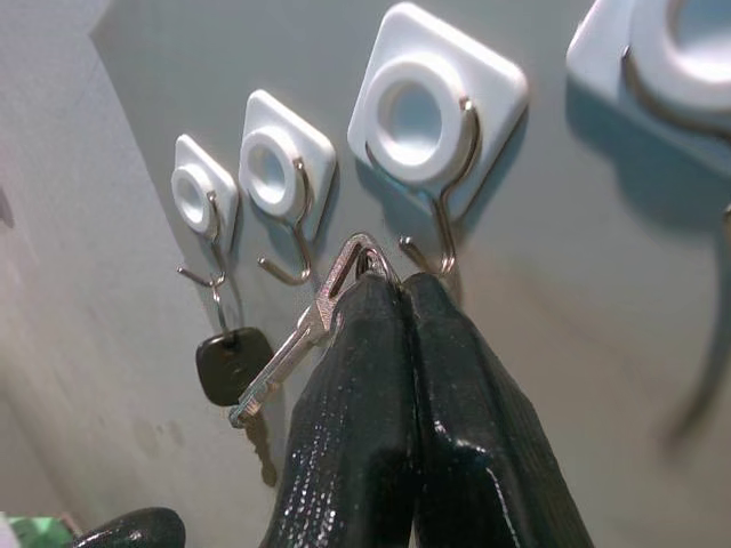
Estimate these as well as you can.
| depth at the surface at (77, 203) | 14.1 in |
| camera range to the surface at (444, 322) | 3.0 in |
| nearer item, the surface at (280, 200) vs the surface at (42, 242) | The surface at (280, 200) |
| which nearer the surface at (195, 17) vs the surface at (711, 316) | The surface at (711, 316) |
| the surface at (77, 203) to the surface at (195, 17) straight line | 10.2 in |
| the surface at (679, 347) depth estimate | 3.7 in |
